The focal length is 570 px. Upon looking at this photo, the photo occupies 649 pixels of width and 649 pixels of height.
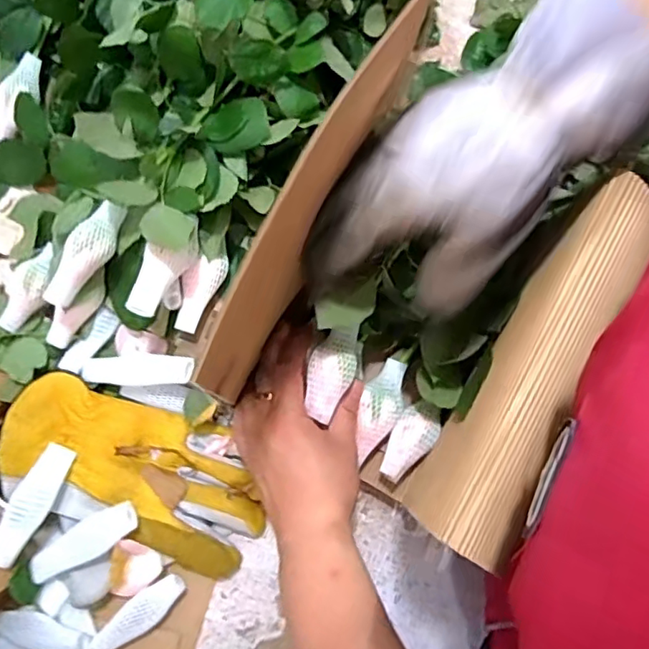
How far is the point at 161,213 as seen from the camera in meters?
0.408

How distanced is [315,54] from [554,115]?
0.763 ft

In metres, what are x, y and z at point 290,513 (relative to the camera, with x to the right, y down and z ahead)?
(-0.021, 0.115, 0.342)

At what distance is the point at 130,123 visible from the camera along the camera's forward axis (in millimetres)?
418

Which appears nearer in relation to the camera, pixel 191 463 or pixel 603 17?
pixel 603 17

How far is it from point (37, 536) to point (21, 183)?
0.998ft

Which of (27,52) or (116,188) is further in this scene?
(27,52)

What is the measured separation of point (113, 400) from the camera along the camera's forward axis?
0.441 m

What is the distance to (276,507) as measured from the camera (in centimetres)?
35.2

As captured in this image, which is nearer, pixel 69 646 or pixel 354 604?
pixel 354 604

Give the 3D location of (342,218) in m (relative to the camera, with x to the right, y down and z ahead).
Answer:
(0.010, -0.060, 0.324)

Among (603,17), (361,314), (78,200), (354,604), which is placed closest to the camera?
(603,17)

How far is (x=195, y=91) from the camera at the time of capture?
0.468 meters

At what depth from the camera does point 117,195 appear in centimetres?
39.9

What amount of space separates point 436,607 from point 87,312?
0.356 meters

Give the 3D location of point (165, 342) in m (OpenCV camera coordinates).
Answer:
(-0.127, 0.014, 0.448)

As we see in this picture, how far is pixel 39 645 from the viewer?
39.5cm

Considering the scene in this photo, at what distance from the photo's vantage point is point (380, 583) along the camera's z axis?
1.424 feet

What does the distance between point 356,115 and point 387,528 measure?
0.307 m

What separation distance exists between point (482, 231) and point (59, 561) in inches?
14.62

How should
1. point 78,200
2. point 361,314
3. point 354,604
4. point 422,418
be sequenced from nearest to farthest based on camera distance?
point 354,604
point 361,314
point 422,418
point 78,200

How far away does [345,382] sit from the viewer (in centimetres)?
38.0

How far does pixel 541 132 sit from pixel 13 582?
446 millimetres
